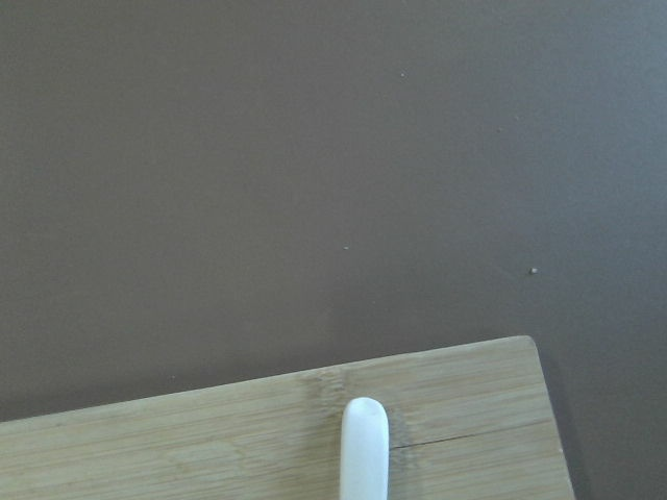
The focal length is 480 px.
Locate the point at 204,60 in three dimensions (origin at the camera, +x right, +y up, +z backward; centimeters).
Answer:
(-6.4, 9.5, -23.9)

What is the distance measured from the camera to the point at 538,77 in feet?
0.80

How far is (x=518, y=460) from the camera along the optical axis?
0.19 meters

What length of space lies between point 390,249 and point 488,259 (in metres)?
0.04

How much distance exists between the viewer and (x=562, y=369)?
212 millimetres

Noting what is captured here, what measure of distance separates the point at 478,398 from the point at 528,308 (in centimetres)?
4.9

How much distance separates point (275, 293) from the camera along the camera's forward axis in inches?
8.46

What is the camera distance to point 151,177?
225 mm

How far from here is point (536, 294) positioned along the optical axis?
0.718 ft

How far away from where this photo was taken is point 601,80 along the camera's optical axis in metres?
0.24

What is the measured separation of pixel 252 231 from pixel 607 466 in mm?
183

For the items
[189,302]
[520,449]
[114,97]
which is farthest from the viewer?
[114,97]

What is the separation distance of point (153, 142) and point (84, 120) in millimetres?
35

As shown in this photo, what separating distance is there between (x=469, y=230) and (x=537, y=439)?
0.302ft

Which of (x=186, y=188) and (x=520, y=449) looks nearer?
(x=520, y=449)

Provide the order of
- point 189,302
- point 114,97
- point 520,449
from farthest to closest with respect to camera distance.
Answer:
point 114,97 > point 189,302 > point 520,449

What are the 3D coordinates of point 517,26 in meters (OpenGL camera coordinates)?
(0.094, 0.117, -0.249)

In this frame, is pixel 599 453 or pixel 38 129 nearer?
pixel 599 453

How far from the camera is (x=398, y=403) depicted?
0.634ft

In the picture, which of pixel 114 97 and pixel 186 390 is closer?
pixel 186 390

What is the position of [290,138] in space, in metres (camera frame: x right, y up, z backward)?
(-0.021, 0.055, -0.231)

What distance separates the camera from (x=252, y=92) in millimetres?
236

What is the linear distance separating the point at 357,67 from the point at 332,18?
3.0 cm
